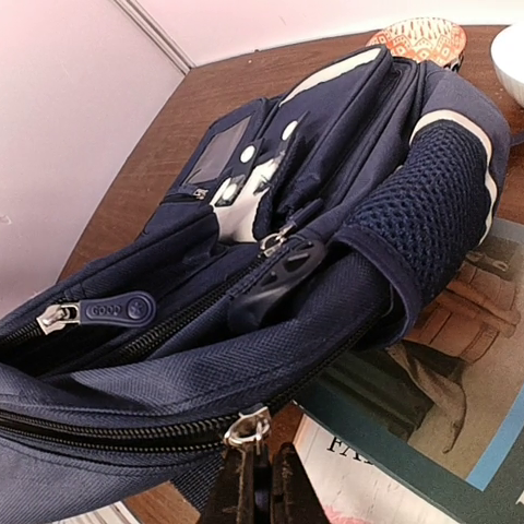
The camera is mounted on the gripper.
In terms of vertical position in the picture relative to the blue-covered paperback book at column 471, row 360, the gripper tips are further down.
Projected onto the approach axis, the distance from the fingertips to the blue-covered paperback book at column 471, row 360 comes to 69 mm.
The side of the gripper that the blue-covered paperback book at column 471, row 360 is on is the right.
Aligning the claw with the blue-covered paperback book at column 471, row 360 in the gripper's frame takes 110 mm right and 28 mm down.
